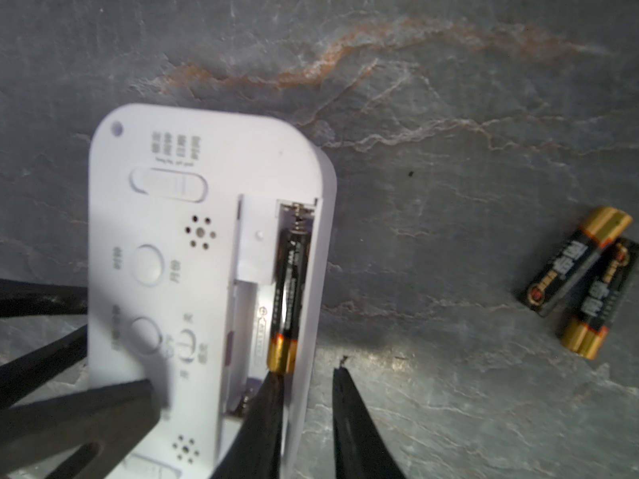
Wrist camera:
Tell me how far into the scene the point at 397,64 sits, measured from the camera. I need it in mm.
~107mm
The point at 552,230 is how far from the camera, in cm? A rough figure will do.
~11cm
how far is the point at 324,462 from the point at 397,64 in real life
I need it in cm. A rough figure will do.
~17cm
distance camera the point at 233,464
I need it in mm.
~62mm
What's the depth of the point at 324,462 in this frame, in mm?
~137mm
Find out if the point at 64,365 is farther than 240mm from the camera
nope
